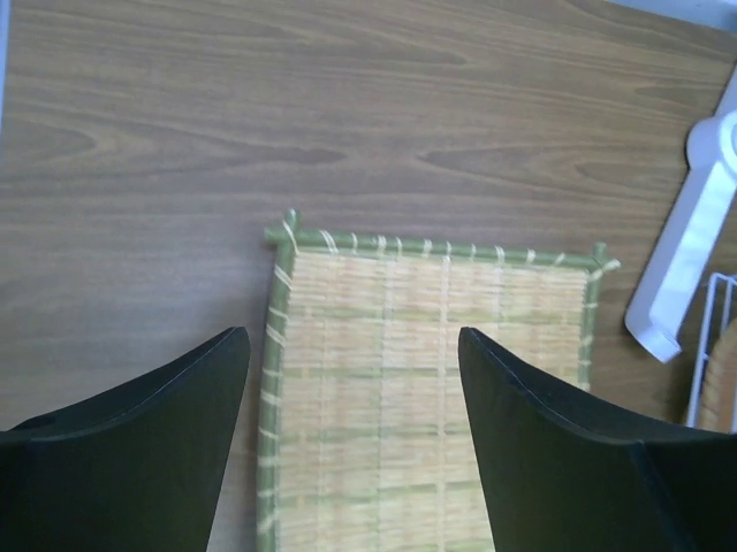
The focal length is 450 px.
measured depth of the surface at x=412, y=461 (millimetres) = 268
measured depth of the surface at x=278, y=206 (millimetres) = 261
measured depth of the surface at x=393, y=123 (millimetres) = 288
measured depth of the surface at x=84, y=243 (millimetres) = 231
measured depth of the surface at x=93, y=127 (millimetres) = 237
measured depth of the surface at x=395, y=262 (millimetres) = 270
